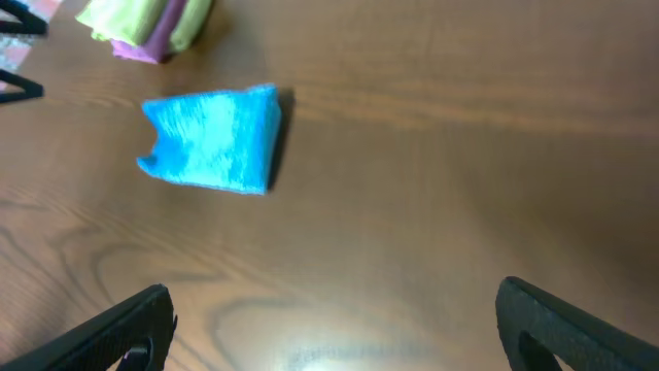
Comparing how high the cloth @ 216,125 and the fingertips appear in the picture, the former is higher.
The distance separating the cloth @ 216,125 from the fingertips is 30 centimeters.
